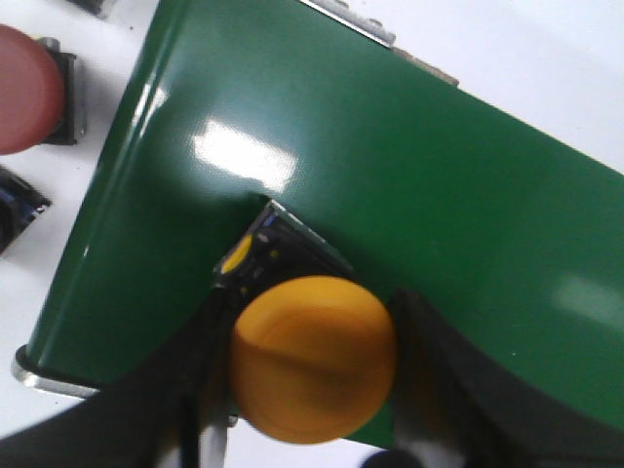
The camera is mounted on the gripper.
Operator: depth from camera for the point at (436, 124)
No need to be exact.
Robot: 0.19 m
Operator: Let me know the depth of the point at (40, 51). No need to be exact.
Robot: 0.14 m
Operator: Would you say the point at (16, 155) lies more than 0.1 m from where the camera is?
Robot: Yes
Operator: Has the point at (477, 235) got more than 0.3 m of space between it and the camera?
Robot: No
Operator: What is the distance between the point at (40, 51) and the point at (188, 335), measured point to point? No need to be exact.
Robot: 0.10 m
